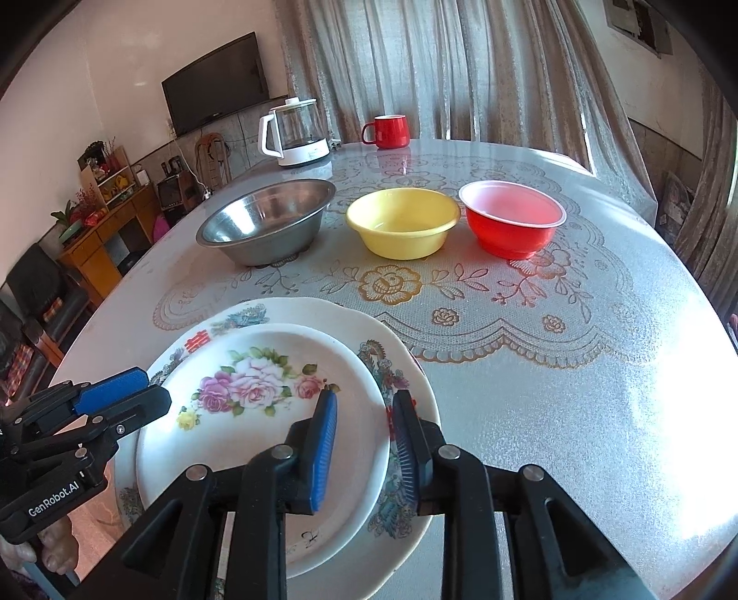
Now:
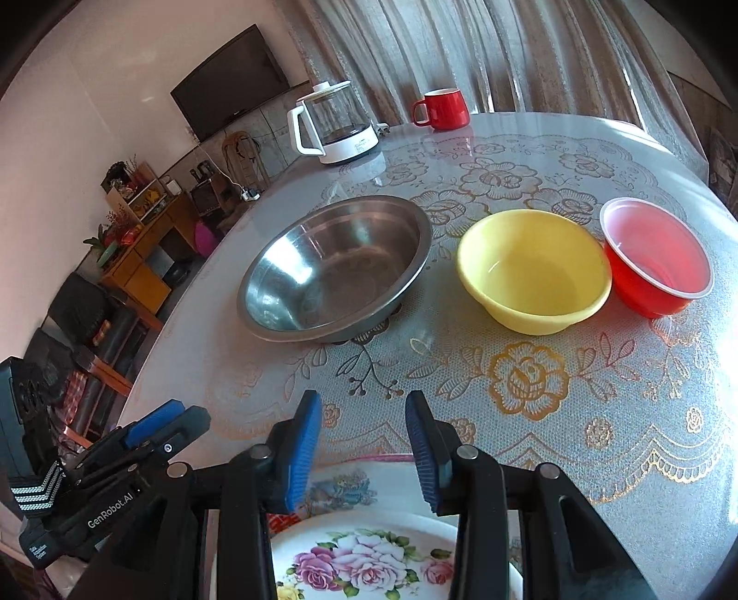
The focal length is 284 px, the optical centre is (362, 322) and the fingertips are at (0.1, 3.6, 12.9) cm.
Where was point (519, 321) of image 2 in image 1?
[381, 238]
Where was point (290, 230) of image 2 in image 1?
[244, 197]
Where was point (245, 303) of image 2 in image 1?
[202, 233]
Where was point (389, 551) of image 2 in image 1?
[273, 372]
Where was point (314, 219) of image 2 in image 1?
[262, 192]
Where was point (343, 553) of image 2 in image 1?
[238, 377]
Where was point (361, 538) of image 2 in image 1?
[254, 361]
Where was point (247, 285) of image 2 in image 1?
[206, 224]
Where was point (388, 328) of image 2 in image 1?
[297, 259]
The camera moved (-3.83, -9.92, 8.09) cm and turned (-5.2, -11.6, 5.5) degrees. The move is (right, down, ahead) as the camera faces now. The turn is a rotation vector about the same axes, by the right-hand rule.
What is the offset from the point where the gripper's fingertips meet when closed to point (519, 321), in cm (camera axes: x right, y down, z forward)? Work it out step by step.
Match in image 1: (381, 238)
Lens distortion: large, but it mostly cancels out here
Without the rotation = (381, 238) rotated by (5.2, 11.6, -5.5) degrees = (432, 201)
Disparity in y = 201 − 321 = -120 px
Pixels from centre = 201 − 322 = -121 px
Depth = (focal length × move down − pixels from centre × move ahead) / disparity = (284 × (-9.92) − (-121) × 8.09) / (-120) = (-2817.28 − (-978.89)) / (-120) = -1838.39 / (-120) = 15.3 cm
Right of the camera ≈ 9.5 cm
Down from the camera ≈ 0.0 cm
From the fingertips = (right, down, depth) − fingertips = (9.5, 0.0, 15.3) − (0.1, 3.6, 12.9) = (9.4, -3.6, 2.4) cm
Between the fingers? no
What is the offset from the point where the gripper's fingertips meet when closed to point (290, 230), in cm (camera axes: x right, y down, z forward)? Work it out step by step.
Match in image 1: (244, 197)
Lens distortion: too large to triangulate
Depth ≈ 27.7 cm
Right of the camera ≈ -7.4 cm
Down from the camera ≈ -9.5 cm
From the fingertips = (right, down, depth) − fingertips = (-7.4, -9.5, 27.7) − (0.1, 3.6, 12.9) = (-7.5, -13.1, 14.8) cm
Between the fingers? no
